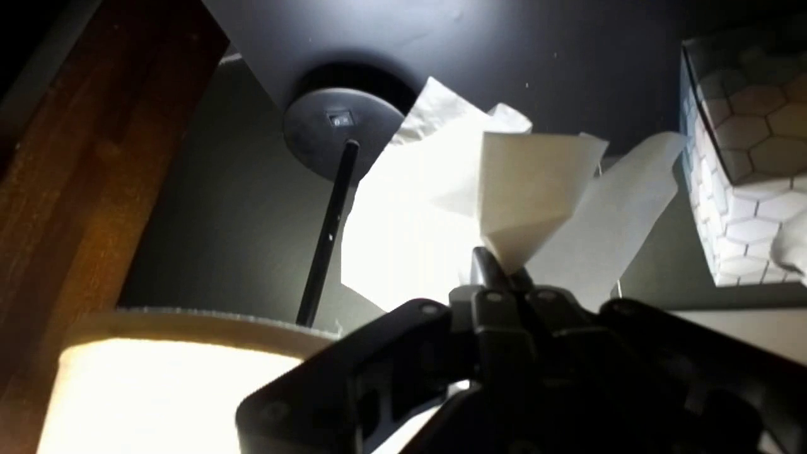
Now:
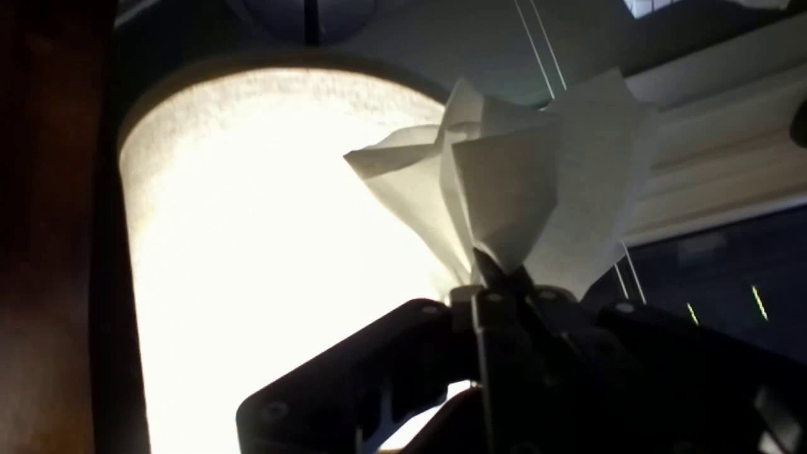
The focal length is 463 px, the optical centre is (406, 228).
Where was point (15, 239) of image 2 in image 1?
[14, 370]
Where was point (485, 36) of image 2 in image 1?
hidden
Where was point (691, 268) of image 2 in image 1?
out of view
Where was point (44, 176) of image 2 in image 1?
[66, 298]
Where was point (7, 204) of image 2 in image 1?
[18, 331]
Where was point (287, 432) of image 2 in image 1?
on the gripper
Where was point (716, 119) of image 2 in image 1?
hidden
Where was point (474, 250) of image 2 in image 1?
moved
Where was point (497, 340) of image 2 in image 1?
on the gripper
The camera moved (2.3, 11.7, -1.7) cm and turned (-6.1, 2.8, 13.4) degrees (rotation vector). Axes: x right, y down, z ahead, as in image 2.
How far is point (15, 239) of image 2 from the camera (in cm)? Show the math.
In image 1: (14, 370)
Lens distortion: small
Corrected for the turn = (14, 370) rotated by (6.1, -2.8, -13.4) degrees = (28, 411)
Shift in y = 411 - 239 = 172 px
Pixels from centre = 411 - 228 = 183 px
Depth = (focal length * move down - pixels from centre * move ahead) / shift = (463 * 11.7 - 183 * (-1.7)) / 172 = (5417.1 - (-311.1)) / 172 = 5728.2 / 172 = 33.3 cm
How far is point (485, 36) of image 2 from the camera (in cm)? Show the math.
In image 1: hidden, so can't triangulate
Estimated depth: about 52.4 cm
